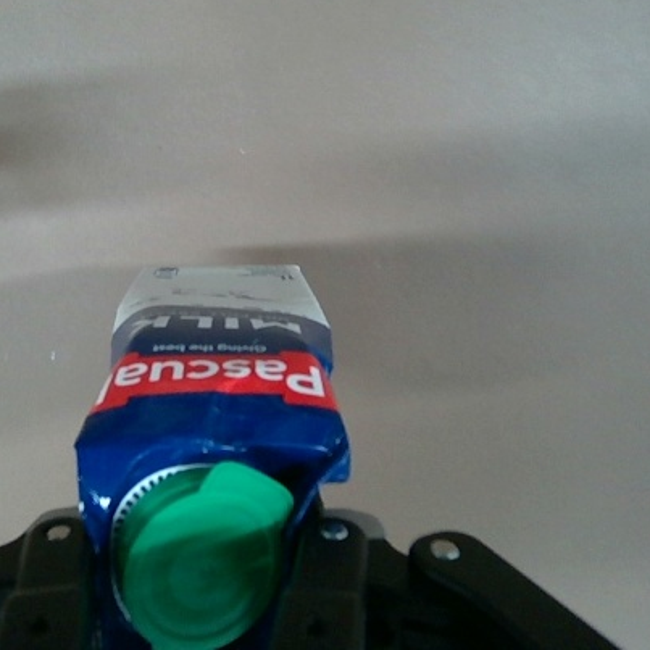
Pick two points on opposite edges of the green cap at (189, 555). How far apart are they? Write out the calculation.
Actual size ≈ 3.1 cm
Edge pixels: (116, 555), (281, 555)
Apparent size = 281 - 116 = 165 px
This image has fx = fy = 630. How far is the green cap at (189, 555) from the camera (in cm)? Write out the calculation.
Distance from the camera = focal length × actual size / apparent size = 630 × 3.1 / 165 = 11.8 cm
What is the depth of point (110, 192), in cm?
38.4
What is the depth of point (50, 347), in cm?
40.2
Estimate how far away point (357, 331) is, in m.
0.403
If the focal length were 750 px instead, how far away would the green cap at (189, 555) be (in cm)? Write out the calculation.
Distance from the camera = focal length × actual size / apparent size = 750 × 3.1 / 165 = 14.1 cm
